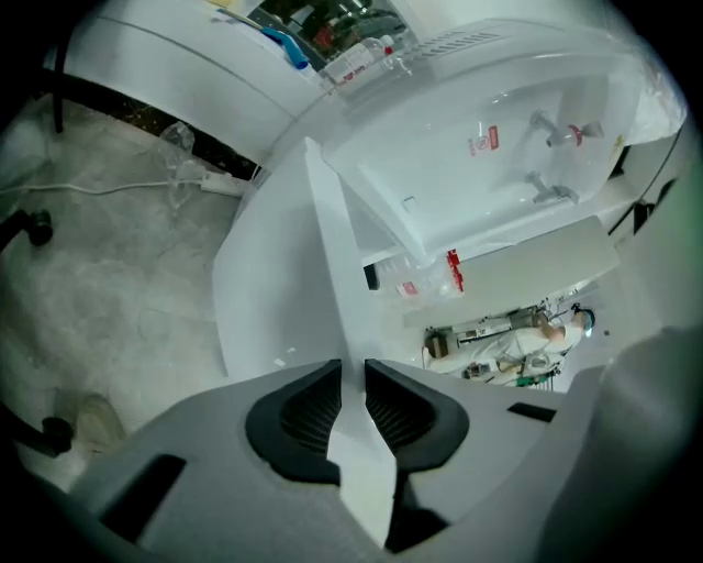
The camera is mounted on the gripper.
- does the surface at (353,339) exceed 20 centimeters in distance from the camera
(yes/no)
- no
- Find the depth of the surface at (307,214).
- Its depth is about 12.1 centimeters.
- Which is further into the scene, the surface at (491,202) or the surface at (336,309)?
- The surface at (491,202) is the farther one.
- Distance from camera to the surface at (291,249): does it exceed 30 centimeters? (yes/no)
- no
